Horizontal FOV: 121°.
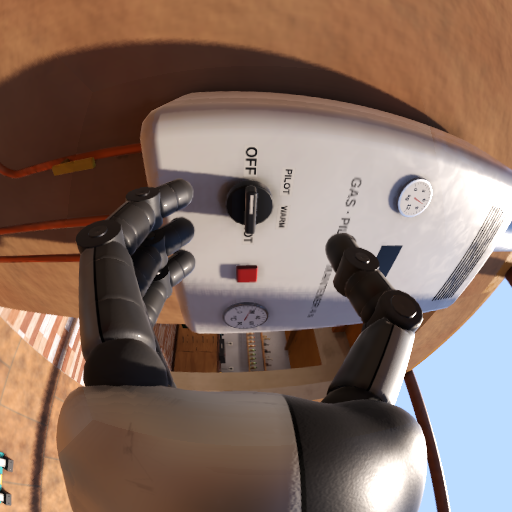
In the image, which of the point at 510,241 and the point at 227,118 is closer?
the point at 227,118

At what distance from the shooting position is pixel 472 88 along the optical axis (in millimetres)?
265

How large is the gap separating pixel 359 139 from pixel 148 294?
0.20 metres

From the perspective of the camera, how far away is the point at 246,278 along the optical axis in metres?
0.28

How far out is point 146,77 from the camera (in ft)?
0.89

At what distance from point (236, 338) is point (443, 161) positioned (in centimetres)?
507.6

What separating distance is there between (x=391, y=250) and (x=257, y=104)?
231mm

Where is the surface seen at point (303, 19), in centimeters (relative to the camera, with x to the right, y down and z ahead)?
(6.9, -34.4, 22.7)

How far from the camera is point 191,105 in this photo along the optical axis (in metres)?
0.17

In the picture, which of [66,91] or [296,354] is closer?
[66,91]

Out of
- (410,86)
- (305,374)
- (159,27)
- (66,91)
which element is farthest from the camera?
(305,374)

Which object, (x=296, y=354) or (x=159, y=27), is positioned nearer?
(x=159, y=27)

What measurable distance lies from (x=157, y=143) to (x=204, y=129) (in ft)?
0.13

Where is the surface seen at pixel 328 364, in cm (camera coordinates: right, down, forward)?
(70.8, 106.0, 213.0)

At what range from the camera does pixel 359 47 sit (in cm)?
25.3

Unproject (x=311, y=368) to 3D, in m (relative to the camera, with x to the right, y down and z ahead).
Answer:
(0.530, 1.075, 2.101)

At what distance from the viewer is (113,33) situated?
0.675 ft

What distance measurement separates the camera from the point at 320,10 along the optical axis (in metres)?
0.21

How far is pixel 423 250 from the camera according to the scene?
0.28 meters

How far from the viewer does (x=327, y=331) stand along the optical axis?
2414 millimetres

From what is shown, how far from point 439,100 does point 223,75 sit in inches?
15.75

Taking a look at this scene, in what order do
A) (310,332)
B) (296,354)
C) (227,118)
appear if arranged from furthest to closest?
1. (296,354)
2. (310,332)
3. (227,118)

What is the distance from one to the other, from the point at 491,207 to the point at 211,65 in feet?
1.53
